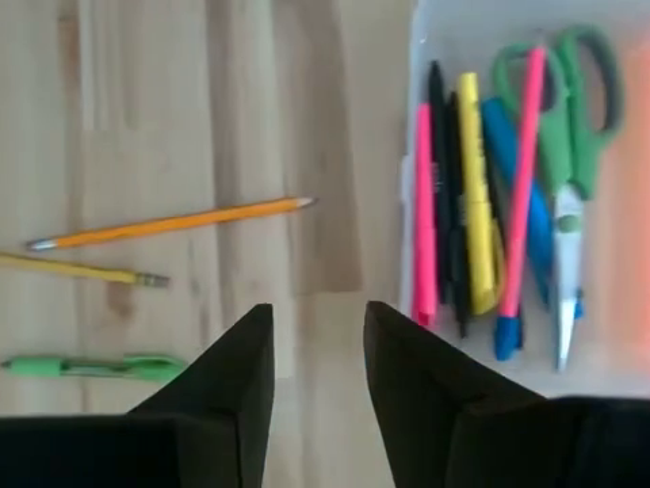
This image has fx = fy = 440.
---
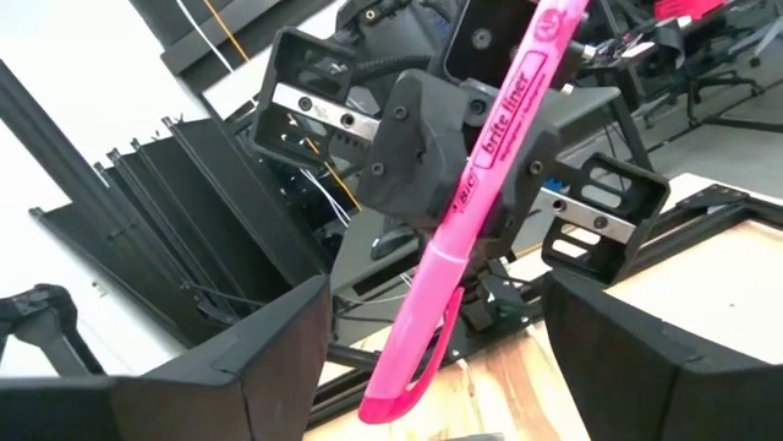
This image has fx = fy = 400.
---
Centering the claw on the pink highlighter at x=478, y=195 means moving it 8 mm right and 28 mm up.
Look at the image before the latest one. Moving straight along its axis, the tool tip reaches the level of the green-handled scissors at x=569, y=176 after 141 mm.
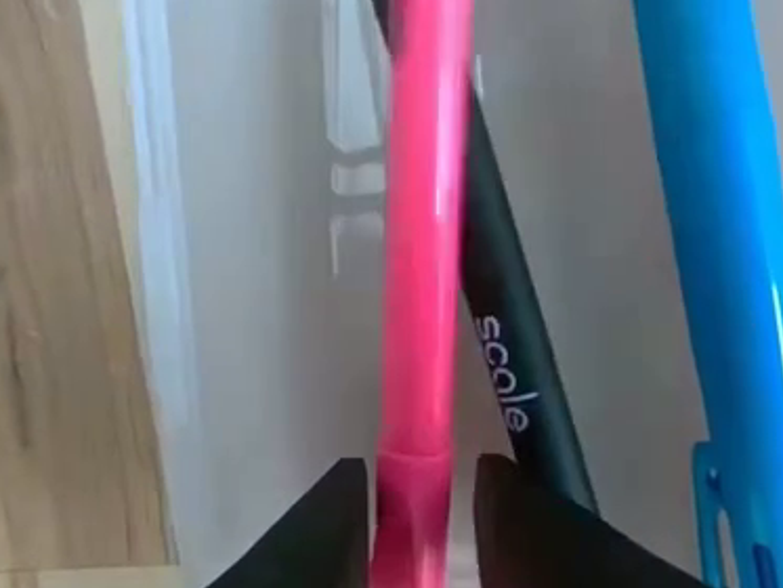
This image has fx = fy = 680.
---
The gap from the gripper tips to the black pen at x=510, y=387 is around 24 mm.
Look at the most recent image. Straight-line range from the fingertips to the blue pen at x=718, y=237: 55 mm.
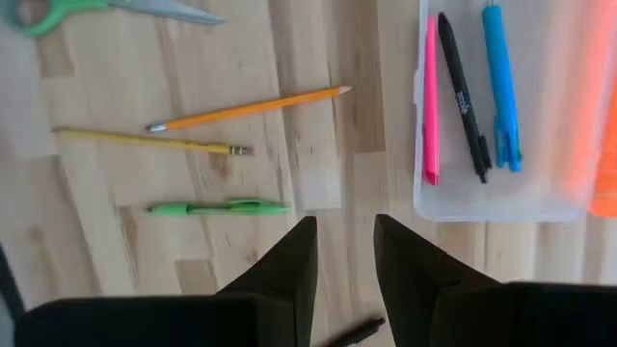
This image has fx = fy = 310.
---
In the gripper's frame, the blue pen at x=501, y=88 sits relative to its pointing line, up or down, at 33 mm up.
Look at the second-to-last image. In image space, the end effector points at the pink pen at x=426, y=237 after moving up.
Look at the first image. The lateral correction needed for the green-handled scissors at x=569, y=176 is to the right.
